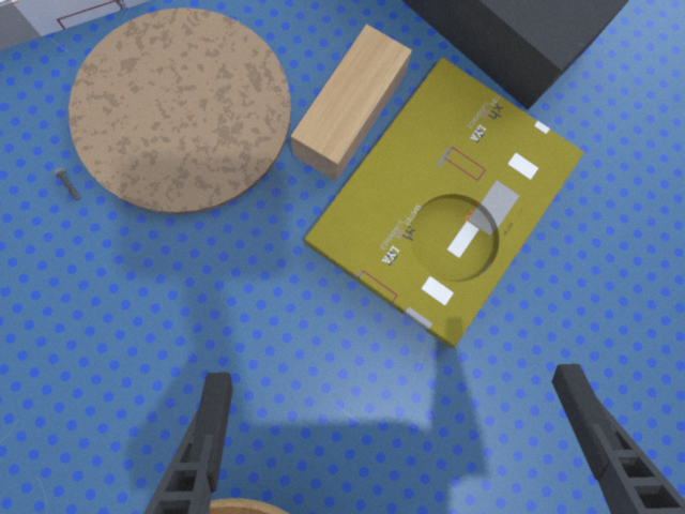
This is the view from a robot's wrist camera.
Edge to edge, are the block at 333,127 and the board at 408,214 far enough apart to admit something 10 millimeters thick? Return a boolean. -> false
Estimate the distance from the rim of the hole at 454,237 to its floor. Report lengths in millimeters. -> 7
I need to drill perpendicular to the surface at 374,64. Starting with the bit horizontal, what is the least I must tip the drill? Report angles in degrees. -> 90
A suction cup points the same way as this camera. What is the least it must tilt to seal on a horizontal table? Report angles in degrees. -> 11
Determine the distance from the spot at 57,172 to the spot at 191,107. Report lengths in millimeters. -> 66
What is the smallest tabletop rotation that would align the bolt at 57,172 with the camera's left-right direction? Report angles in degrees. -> 54
